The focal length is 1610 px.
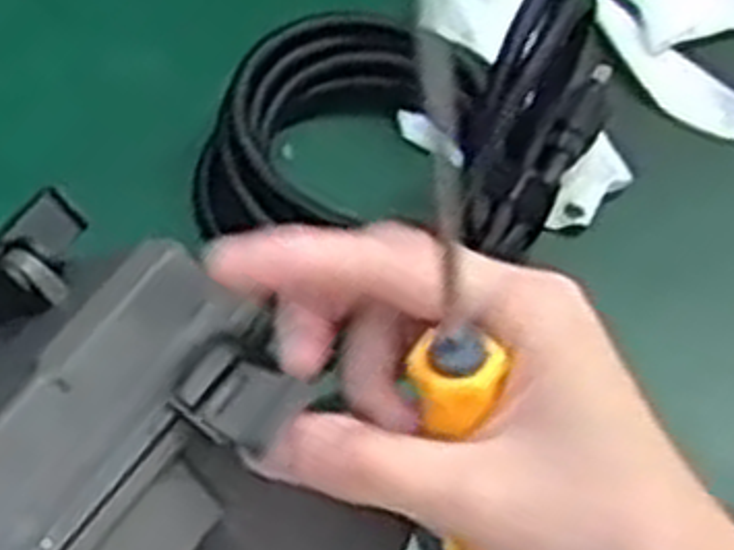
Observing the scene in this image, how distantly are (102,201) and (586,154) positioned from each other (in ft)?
0.574

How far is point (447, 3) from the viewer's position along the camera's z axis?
2.036 feet

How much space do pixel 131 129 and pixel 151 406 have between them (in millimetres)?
231

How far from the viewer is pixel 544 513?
386 mm

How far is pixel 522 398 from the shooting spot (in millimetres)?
387

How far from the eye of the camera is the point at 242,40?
24.79 inches

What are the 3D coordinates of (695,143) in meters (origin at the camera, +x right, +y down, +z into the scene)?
(0.120, -0.048, 0.610)

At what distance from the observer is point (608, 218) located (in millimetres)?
590

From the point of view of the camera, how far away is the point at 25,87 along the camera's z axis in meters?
0.604

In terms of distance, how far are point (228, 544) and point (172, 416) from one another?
0.133ft

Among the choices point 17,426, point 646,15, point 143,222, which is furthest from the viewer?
point 646,15

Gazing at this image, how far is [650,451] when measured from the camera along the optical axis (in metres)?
0.401

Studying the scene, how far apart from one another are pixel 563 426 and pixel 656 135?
23.9 centimetres

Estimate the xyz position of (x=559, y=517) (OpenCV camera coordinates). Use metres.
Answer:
(0.045, 0.057, 0.386)

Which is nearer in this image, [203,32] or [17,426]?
[17,426]

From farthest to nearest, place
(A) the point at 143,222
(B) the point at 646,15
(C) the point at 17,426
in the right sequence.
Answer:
(B) the point at 646,15 → (A) the point at 143,222 → (C) the point at 17,426

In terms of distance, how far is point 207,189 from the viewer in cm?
57.0

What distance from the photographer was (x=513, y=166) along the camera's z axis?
57.1 centimetres

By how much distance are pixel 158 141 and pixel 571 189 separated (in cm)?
15.1

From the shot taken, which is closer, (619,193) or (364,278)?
(364,278)

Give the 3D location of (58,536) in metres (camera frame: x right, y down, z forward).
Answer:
(-0.073, 0.062, 0.377)

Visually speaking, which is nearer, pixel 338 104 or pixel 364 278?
pixel 364 278

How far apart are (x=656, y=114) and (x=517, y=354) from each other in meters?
0.248
